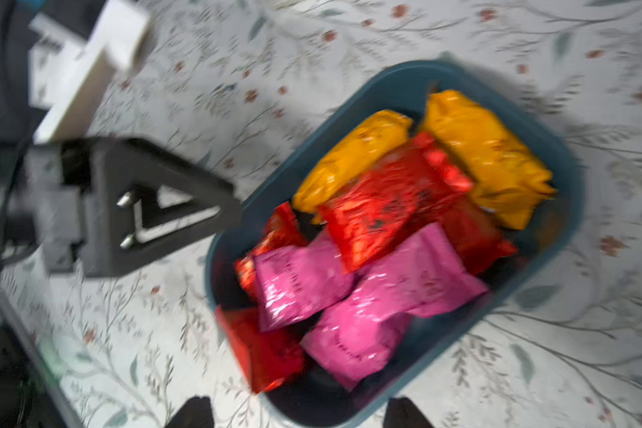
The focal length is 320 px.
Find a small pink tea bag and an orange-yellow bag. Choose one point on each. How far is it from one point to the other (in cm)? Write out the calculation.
Small pink tea bag: pixel (416, 282), depth ≈ 20.6 cm
Orange-yellow bag: pixel (510, 173), depth ≈ 20.5 cm
Gap across the image ≈ 9.0 cm
Depth gap = 20.6 - 20.5 = 0.1 cm
Total distance = sqrt(gap across the image^2 + depth gap^2) = sqrt(9.0^2 + 0.1^2) = 9.0 cm
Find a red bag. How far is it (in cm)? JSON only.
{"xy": [269, 355], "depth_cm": 21.5}
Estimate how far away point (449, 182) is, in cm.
21.5
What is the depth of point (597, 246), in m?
0.227
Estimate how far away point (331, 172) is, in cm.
24.2
